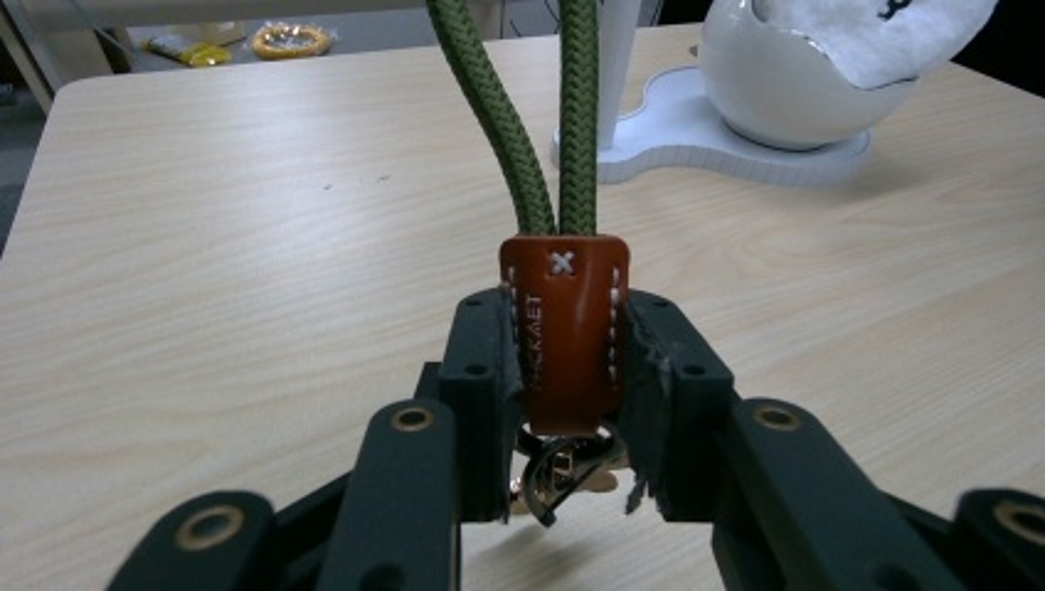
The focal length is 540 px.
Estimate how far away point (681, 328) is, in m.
0.090
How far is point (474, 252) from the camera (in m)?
0.279
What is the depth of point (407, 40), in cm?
216.6
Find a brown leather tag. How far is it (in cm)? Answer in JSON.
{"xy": [563, 272], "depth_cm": 9.3}
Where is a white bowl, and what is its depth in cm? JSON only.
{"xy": [789, 104], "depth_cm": 31.9}
